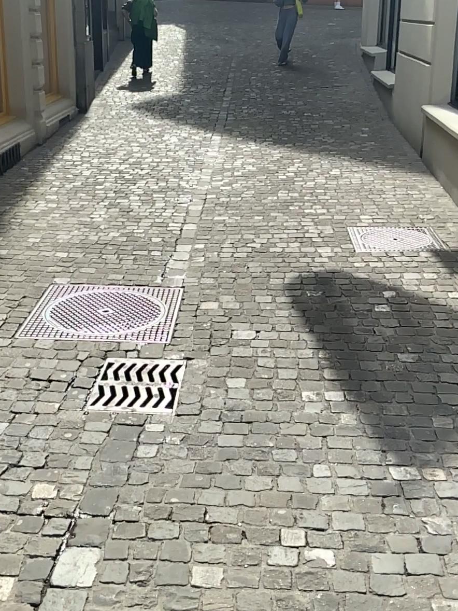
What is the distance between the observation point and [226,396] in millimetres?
3606

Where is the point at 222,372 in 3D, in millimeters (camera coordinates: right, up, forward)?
(-32, -305, 3835)

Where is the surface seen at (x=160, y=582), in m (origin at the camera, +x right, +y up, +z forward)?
(-0.20, -0.79, 2.43)

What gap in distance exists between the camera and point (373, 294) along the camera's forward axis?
4794 mm

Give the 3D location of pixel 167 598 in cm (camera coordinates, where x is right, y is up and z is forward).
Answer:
(-17, -81, 237)

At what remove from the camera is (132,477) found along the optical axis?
2.97 metres

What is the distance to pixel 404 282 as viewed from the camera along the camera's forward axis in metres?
4.97

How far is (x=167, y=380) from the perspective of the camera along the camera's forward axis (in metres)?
3.76

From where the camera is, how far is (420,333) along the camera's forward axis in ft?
14.0

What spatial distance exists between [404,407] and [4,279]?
96.9 inches

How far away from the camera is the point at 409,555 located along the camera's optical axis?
2.56 meters

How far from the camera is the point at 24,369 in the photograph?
3.82 m

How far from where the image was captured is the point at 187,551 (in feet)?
8.43
